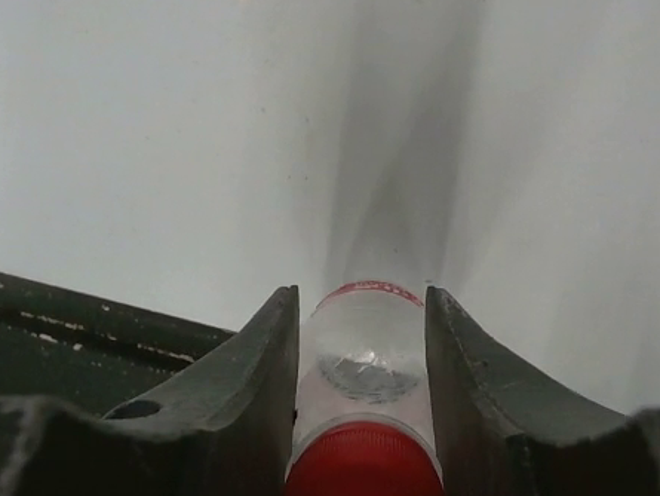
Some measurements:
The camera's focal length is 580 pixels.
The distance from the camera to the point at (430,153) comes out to three hundred eleven millimetres.
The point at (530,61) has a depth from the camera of two hundred eighty-eight millimetres.
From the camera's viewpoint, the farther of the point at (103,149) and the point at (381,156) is the point at (103,149).
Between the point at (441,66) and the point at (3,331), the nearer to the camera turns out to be the point at (441,66).
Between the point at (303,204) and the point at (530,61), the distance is one hundred forty-six millimetres.
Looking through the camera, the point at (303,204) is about three hundred thirty-nine millimetres away.
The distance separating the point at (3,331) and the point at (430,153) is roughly three hundred twenty-two millimetres.
